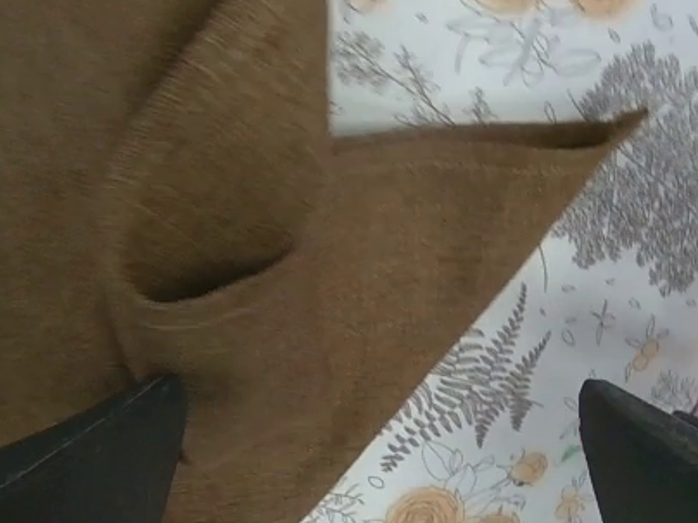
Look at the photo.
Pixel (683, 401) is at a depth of 0.328m.
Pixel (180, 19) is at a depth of 0.142m.
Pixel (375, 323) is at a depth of 0.247m.
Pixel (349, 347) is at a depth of 0.247m.
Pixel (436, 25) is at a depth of 0.237m.
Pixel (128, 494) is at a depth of 0.120m.
